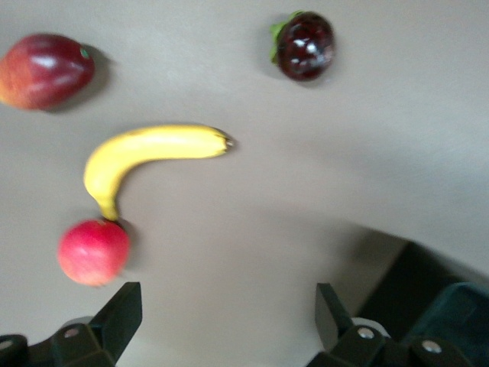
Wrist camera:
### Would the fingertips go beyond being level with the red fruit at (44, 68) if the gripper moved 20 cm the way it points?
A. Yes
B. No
A

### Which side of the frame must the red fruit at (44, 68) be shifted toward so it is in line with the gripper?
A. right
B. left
A

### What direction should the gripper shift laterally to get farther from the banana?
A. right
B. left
A

